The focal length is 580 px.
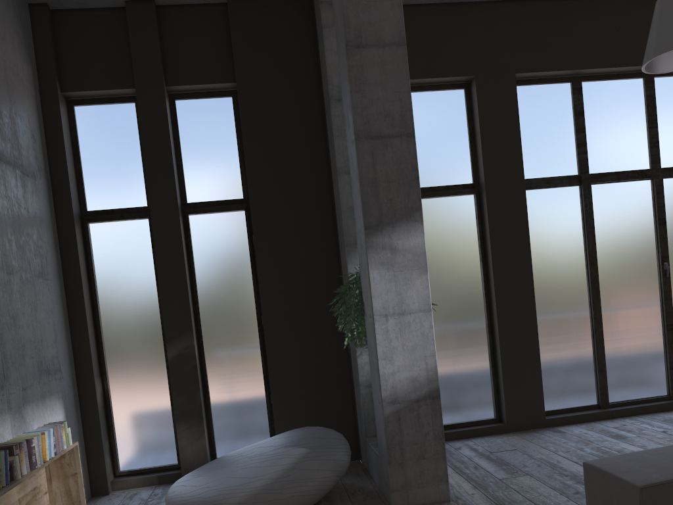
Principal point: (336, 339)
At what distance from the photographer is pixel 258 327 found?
6529 mm

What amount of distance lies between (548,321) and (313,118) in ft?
12.3

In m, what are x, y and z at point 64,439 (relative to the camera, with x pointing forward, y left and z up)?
(4.74, 2.24, -0.82)

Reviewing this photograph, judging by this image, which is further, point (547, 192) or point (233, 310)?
point (547, 192)

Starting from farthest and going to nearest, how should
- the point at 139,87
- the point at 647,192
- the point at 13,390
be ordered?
1. the point at 647,192
2. the point at 139,87
3. the point at 13,390

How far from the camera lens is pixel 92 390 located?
6073mm

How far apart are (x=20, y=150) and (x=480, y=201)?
4.96 meters

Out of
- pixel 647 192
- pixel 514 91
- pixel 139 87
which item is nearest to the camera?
pixel 139 87

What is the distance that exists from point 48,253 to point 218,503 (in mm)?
3067

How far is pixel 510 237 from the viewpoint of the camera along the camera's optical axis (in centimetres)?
691

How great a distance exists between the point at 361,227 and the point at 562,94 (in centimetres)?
408

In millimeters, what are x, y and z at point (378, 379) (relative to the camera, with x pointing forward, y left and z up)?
(4800, -348, -336)

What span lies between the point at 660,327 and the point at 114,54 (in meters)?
7.24

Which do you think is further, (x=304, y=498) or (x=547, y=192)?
(x=547, y=192)

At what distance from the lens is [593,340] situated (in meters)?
7.28

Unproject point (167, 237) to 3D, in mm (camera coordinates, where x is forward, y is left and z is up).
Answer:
(6124, 1798, 1080)

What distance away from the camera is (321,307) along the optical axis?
6.35m

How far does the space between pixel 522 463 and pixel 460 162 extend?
3634mm

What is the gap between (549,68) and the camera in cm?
690

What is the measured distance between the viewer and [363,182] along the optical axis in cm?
467

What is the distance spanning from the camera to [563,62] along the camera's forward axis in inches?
272

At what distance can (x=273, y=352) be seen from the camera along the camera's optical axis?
6.31 meters

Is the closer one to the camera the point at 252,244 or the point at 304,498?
the point at 304,498
